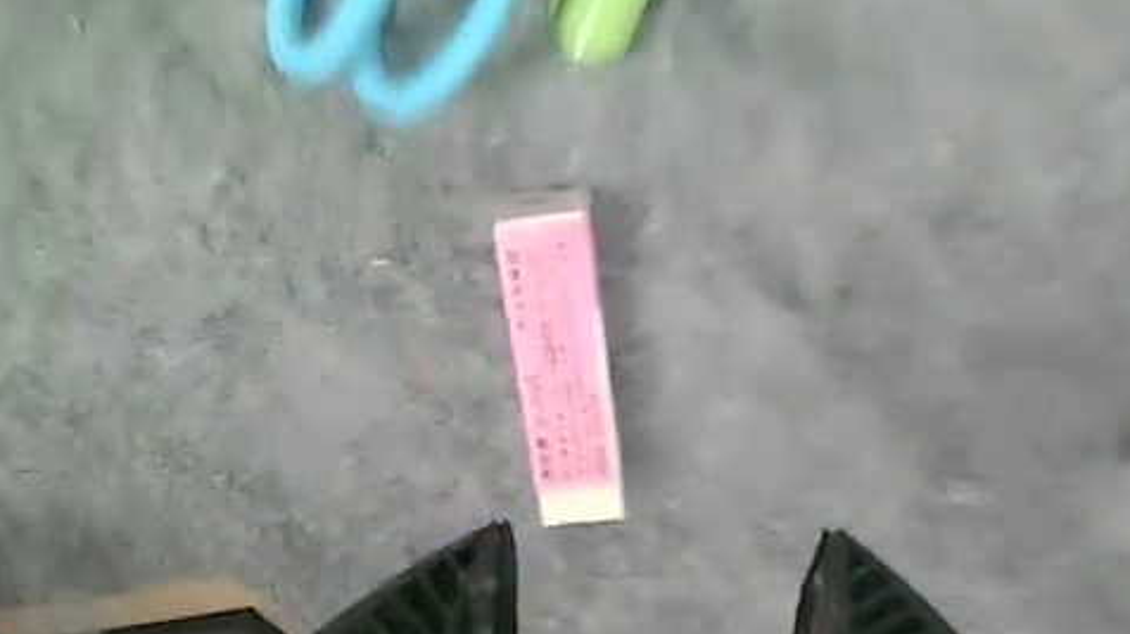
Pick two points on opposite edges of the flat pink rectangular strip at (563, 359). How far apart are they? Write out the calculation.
Real size ~ 1.6 cm
Edges: (514, 367), (606, 354)
Size in pixels = sqrt((606 - 514)**2 + (367 - 354)**2) = 93 px
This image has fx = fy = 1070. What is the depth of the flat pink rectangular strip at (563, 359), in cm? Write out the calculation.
Distance from the camera = focal length * real size / size in pixels = 1070 * 1.6 / 93 = 18.4 cm
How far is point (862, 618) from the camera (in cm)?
11.4
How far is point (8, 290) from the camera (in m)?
0.196
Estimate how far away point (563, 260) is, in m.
0.175
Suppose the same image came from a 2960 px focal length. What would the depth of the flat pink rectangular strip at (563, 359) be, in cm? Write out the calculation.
Distance from the camera = focal length * real size / size in pixels = 2960 * 1.6 / 93 = 50.9 cm
